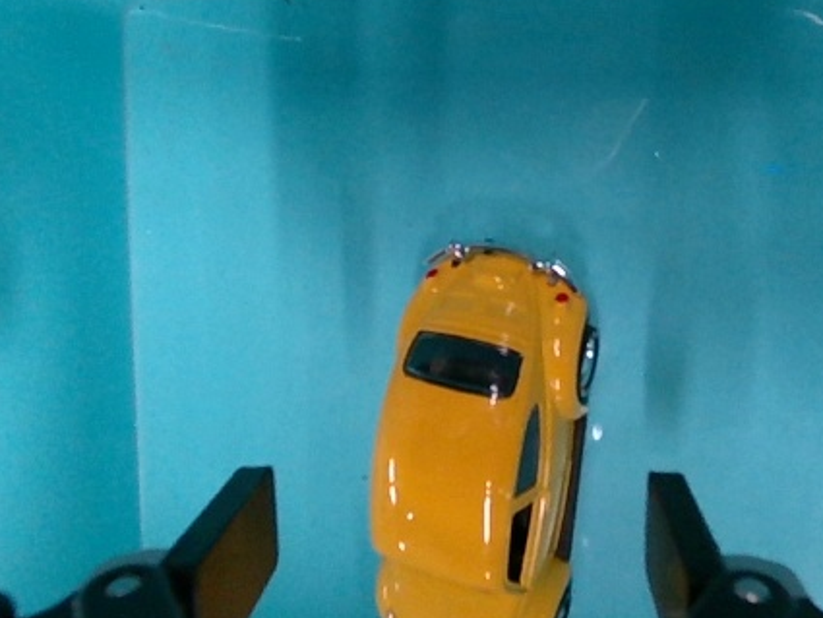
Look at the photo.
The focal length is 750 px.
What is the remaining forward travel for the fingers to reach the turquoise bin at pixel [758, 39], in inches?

Approximately 0.5 inches.

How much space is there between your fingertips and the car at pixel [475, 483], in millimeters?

I'd put it at 7 millimeters.

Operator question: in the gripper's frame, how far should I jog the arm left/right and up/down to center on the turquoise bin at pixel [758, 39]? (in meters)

Shift 0.065 meters right and 0.100 meters up.

